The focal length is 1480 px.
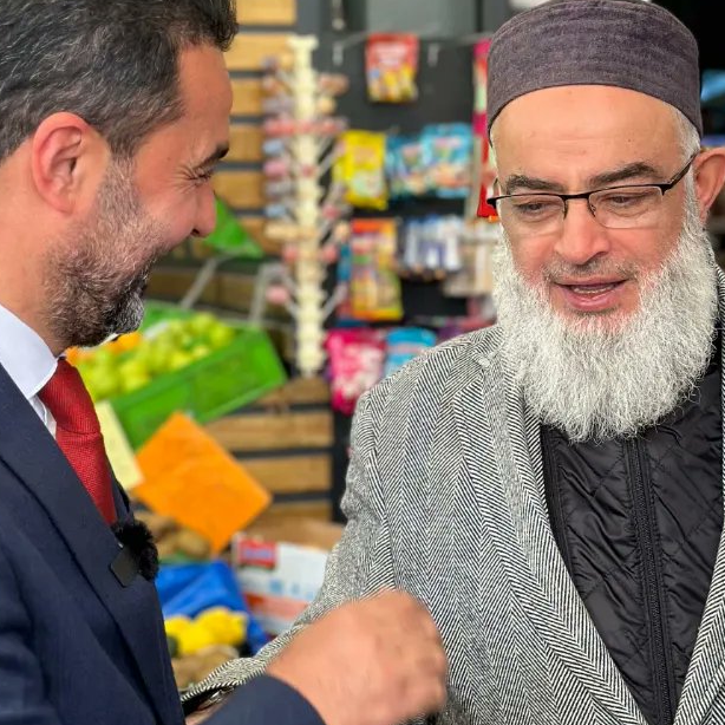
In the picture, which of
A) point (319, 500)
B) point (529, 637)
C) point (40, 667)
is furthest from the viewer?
point (319, 500)

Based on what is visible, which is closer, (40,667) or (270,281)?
(40,667)

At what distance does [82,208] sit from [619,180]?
87 centimetres

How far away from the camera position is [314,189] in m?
5.09

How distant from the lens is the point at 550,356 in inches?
82.5

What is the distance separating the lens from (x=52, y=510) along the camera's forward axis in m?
1.39

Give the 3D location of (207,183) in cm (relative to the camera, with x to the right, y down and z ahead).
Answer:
(-17, -20, 165)

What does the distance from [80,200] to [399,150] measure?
3.73 meters

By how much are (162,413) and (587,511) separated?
2.44m

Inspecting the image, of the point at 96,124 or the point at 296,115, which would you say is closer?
the point at 96,124

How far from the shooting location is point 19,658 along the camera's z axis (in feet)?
4.09

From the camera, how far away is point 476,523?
2002 millimetres

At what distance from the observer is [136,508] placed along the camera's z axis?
14.2 ft

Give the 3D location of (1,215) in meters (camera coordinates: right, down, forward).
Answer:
(-0.35, -0.14, 1.45)

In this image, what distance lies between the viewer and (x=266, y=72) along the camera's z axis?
5537 mm

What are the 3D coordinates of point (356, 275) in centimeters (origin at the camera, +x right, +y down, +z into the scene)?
(-2, -30, 511)

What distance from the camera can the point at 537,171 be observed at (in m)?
2.06

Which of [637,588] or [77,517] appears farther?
[637,588]

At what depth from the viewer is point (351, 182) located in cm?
508

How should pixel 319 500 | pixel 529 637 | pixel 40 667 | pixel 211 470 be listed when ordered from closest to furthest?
pixel 40 667 < pixel 529 637 < pixel 211 470 < pixel 319 500

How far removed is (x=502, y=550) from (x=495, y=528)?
32 mm

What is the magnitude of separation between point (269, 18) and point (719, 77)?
7.21 meters

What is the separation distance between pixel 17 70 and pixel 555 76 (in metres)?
0.88
